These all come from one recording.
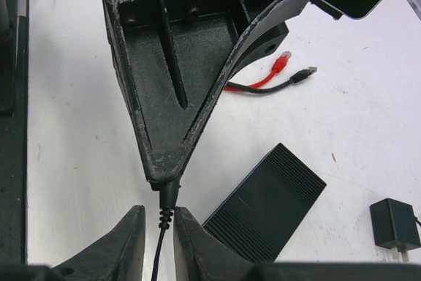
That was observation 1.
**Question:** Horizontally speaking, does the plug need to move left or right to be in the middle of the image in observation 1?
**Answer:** left

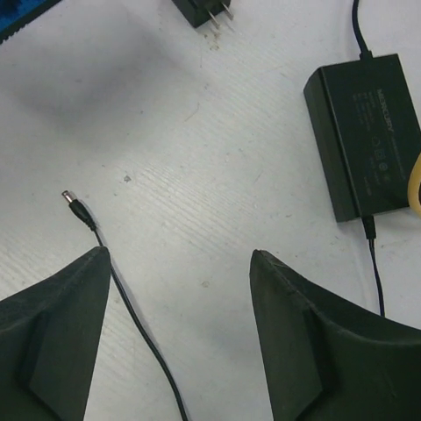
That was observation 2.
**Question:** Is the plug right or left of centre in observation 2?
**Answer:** left

